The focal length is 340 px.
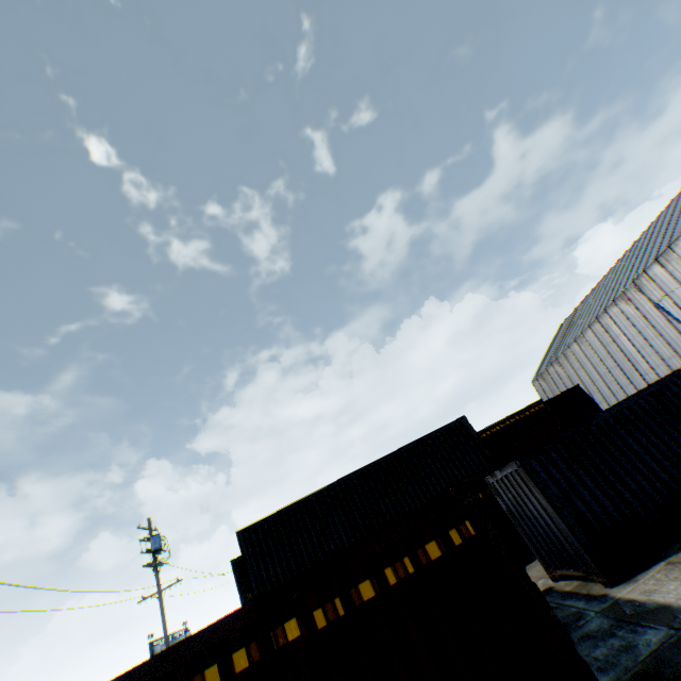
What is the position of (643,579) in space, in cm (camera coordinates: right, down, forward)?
(622, 491, 700)

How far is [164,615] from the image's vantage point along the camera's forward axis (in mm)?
17578

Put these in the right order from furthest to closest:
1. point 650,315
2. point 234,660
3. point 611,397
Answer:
point 611,397 → point 650,315 → point 234,660

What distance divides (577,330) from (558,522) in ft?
136

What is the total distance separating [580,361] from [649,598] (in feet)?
136

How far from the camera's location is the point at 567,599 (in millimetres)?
7984

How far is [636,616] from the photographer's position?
233 inches

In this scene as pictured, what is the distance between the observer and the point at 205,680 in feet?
11.4

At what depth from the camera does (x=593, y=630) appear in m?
6.24

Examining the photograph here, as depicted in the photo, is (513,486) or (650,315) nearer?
(513,486)

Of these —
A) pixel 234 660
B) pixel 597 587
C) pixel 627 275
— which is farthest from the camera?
pixel 627 275

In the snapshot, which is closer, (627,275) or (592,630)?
(592,630)

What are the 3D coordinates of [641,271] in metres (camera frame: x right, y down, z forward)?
(27.89, -6.37, 31.59)

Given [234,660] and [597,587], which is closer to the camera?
[234,660]

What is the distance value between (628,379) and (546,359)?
15163mm

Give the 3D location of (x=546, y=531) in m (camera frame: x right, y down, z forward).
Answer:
(5.40, 5.01, 8.94)

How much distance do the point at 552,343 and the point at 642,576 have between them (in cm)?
5279

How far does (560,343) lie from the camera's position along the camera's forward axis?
47.3 meters

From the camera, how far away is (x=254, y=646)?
11.9 ft

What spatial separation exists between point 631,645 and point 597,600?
7.26ft

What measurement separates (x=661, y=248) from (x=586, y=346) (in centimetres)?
1278

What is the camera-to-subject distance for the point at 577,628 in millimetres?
6594

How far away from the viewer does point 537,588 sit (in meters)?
3.77
